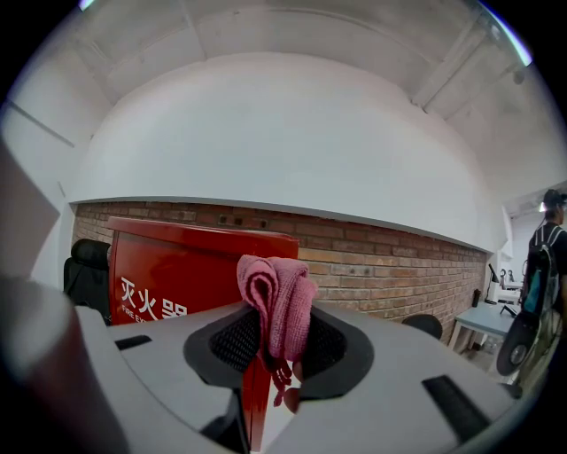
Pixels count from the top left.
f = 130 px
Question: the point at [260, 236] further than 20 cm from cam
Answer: no

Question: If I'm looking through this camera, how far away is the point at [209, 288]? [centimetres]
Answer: 13.4

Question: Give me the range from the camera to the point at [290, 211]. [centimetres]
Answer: 53.6

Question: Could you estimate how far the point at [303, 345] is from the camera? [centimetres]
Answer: 7.4

